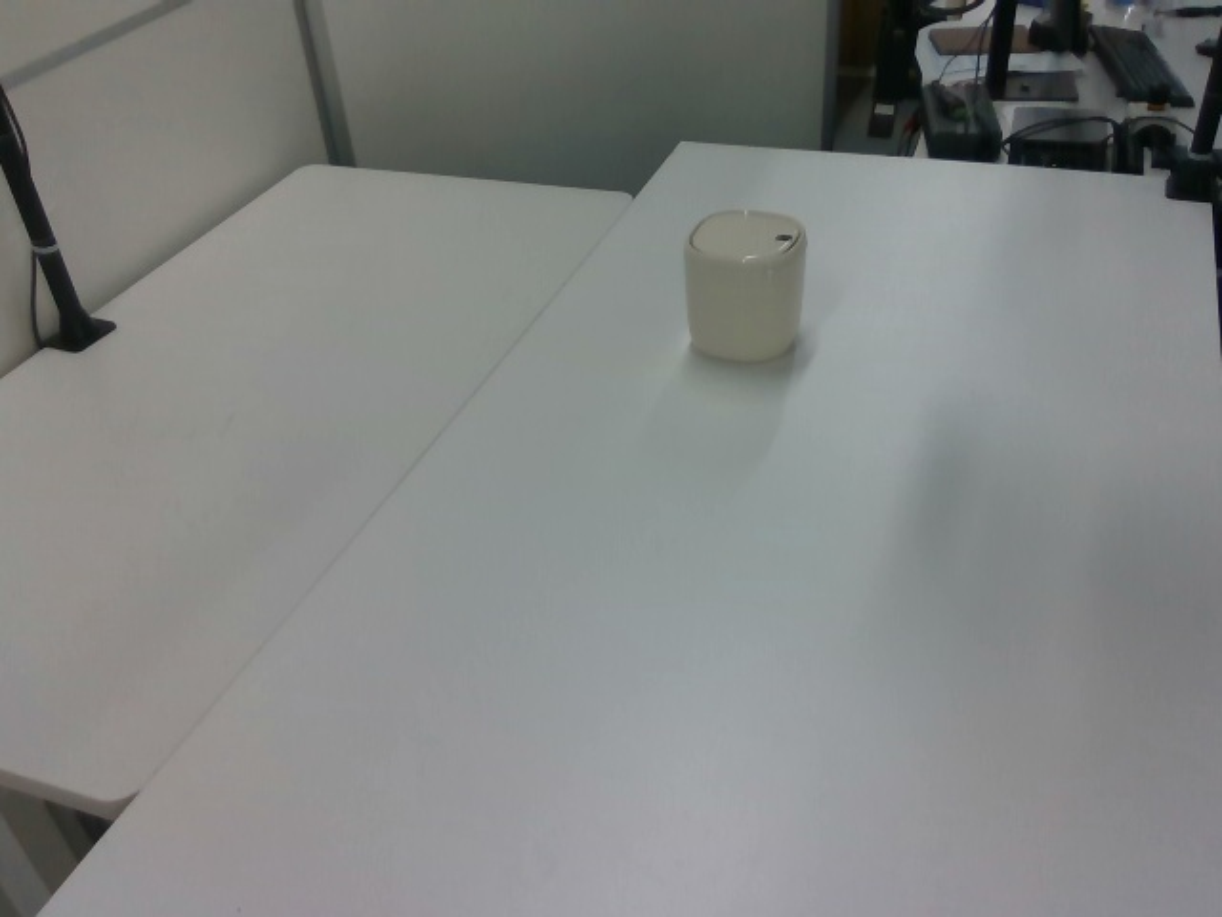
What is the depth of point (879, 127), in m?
1.038
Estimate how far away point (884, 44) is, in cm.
97.2
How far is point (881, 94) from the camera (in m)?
0.997
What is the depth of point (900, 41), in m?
0.968
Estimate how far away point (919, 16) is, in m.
1.025
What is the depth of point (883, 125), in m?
1.036
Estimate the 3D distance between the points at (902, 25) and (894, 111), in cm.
7.4
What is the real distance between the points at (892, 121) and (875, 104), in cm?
2.3
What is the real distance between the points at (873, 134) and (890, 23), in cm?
9.8
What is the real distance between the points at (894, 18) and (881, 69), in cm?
4.5
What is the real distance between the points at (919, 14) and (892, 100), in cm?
9.2
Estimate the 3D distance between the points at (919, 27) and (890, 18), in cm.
3.4
